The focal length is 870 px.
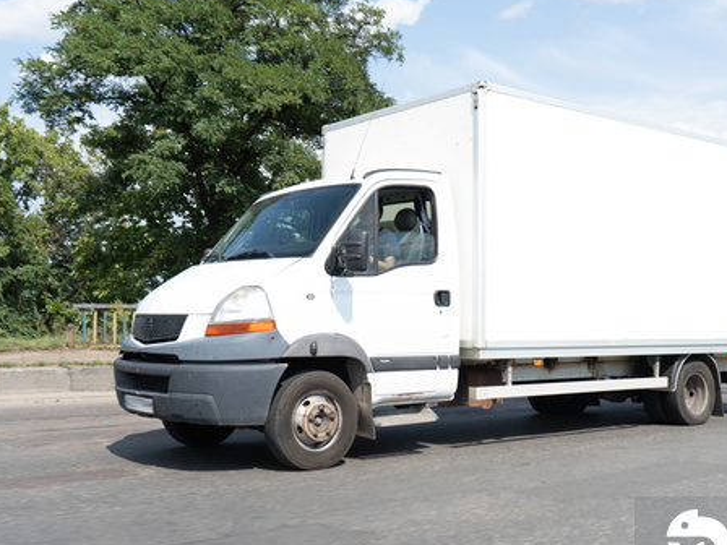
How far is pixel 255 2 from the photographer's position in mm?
27327

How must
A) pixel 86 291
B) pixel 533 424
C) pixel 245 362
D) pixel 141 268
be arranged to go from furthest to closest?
pixel 86 291 > pixel 141 268 > pixel 533 424 > pixel 245 362

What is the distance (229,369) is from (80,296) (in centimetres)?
3555

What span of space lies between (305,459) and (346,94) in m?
22.6

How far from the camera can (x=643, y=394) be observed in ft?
33.6

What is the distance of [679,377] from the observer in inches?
393

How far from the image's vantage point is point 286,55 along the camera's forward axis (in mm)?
28119

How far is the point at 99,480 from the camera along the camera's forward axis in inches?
256

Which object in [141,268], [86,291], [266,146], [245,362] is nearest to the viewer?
[245,362]

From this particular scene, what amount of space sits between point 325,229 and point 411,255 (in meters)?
0.86

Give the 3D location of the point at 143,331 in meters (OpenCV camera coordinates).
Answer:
(-1.79, 0.48, 7.12)

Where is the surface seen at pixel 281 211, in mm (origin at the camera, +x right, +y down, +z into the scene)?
(-734, -544, 7860)

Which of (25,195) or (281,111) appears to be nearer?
(281,111)

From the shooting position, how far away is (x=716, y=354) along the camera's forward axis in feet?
34.6

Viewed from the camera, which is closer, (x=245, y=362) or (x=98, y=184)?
(x=245, y=362)

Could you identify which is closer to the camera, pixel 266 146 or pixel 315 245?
pixel 315 245

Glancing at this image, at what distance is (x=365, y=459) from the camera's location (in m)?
7.63

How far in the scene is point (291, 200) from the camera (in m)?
7.91

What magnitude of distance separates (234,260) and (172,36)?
67.8 ft

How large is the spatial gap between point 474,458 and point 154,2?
22.3 m

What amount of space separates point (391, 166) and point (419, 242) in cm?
130

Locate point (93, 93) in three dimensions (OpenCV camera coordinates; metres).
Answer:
(-8.38, -5.56, 27.45)

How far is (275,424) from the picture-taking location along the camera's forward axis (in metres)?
6.66
